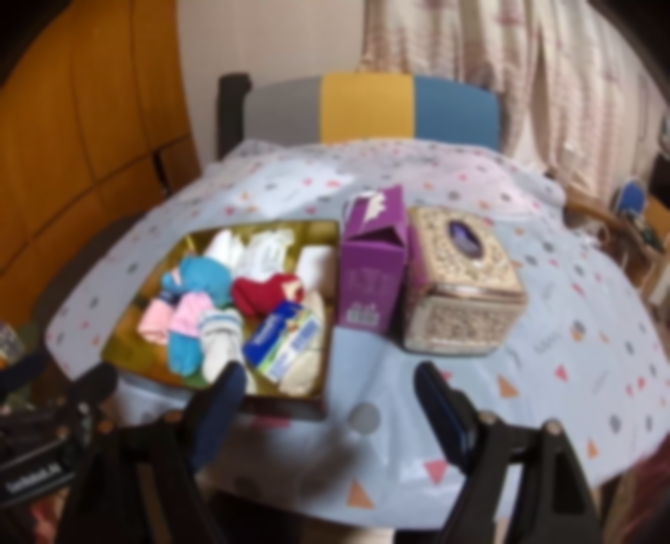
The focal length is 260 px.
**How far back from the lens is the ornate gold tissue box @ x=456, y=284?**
Approximately 8.1 inches.

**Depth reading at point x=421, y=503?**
Looks like 6.2 inches.

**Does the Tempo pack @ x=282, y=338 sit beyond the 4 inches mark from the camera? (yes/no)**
yes

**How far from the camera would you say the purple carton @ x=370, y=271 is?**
9.3 inches.

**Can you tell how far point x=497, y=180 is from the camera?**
21.9 inches, roughly.

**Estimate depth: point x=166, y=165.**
Somewhere near 42.4 inches.

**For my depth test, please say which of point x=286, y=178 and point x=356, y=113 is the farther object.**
Point x=356, y=113, by depth.

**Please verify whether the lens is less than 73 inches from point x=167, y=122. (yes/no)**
yes

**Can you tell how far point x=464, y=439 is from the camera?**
It's about 2.5 inches away.

